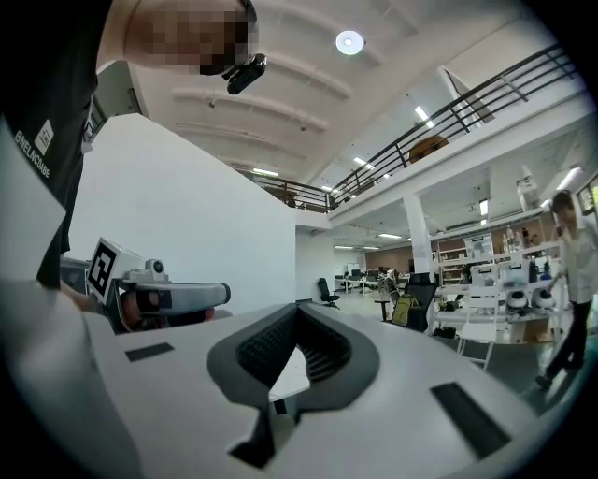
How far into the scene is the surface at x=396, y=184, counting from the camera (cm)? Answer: approximately 219.6 cm
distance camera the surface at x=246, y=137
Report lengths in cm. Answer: approximately 457.7 cm
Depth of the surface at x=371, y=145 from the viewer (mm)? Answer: approximately 4591 mm
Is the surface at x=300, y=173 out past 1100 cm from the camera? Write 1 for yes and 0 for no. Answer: 0
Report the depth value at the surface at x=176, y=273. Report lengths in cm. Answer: approximately 104.2 cm
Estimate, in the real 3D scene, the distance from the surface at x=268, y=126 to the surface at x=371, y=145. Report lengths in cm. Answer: approximately 397.2 cm
